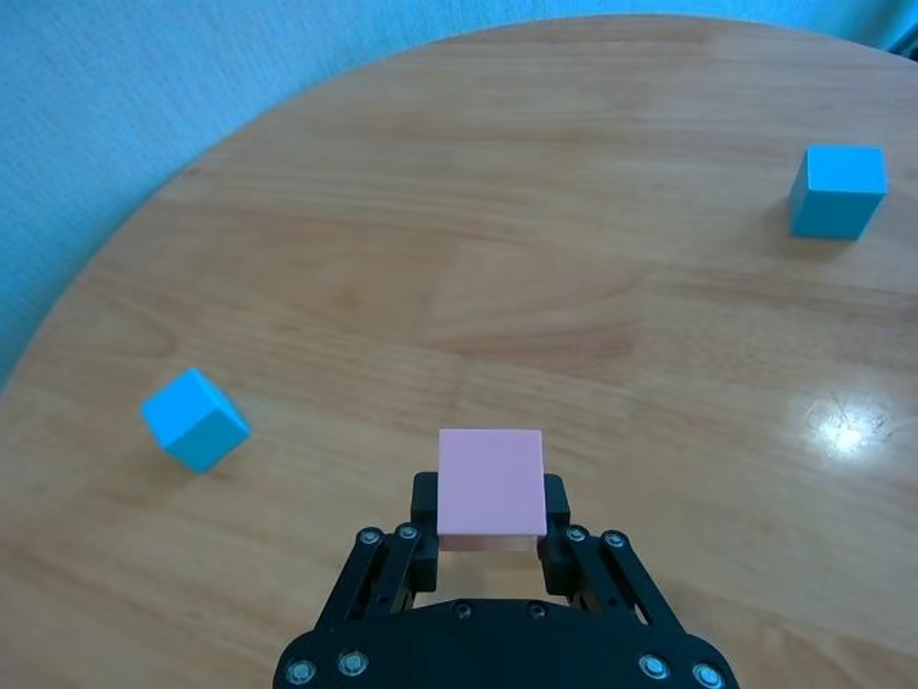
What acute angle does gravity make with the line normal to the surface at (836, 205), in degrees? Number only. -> 89
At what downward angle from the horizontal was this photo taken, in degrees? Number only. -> 55
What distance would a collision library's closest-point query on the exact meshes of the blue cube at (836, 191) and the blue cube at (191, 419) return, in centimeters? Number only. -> 27.8
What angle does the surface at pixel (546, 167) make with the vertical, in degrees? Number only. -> 90
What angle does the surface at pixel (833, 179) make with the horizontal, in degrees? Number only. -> 2
